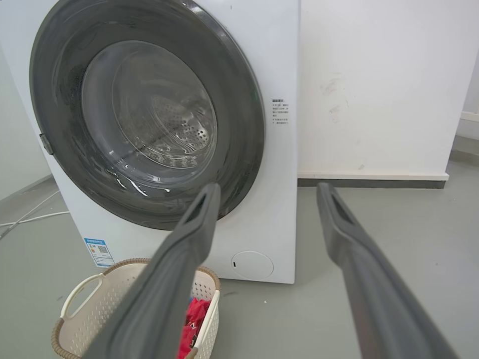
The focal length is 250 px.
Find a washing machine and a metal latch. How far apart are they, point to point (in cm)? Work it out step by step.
Washing machine: pixel (155, 79), depth ≈ 49.2 cm
Metal latch: pixel (42, 136), depth ≈ 51.0 cm
Offset in the image plane ≈ 27.8 cm
Depth offset = 51.0 - 49.2 = 1.8 cm
Distance = √(offset in the image plane² + depth offset²) = √(27.8² + 1.8²) = 27.9 cm
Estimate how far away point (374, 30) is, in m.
0.885
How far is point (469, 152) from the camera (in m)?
1.303
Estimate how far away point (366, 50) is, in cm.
91.7
